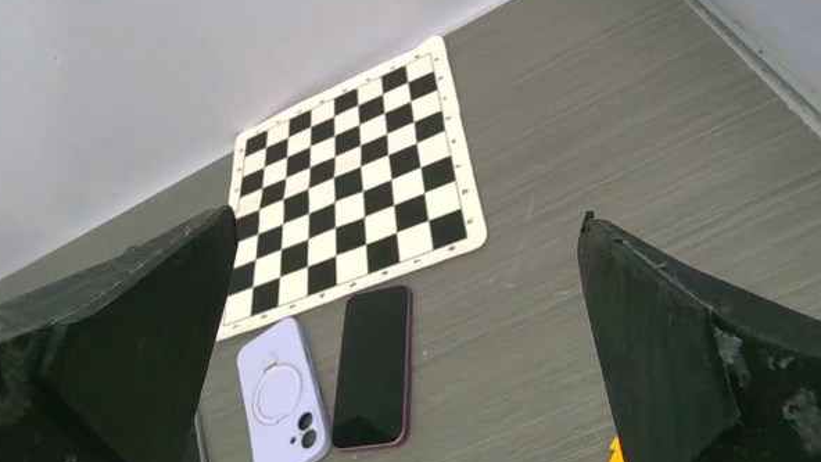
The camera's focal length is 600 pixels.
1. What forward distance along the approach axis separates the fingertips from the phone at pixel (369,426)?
6.7cm
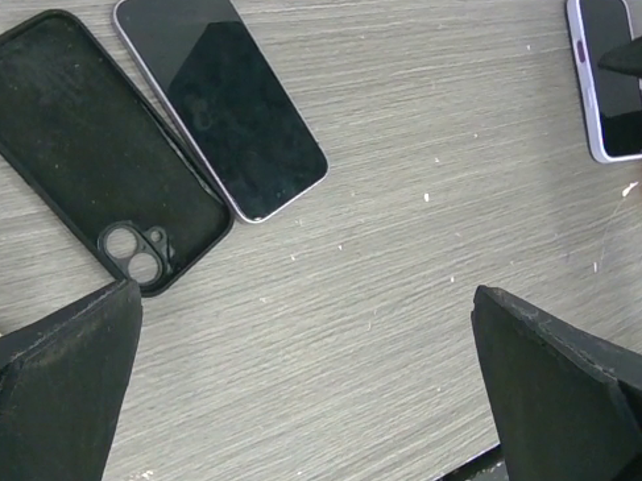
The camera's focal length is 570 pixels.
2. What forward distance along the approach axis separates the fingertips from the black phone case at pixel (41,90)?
16.2cm
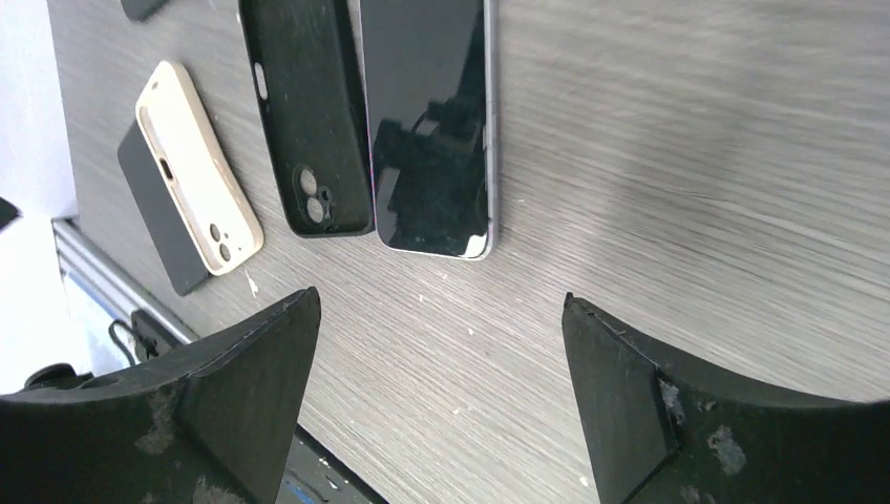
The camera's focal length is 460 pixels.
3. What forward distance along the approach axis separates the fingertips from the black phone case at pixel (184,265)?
15.6cm
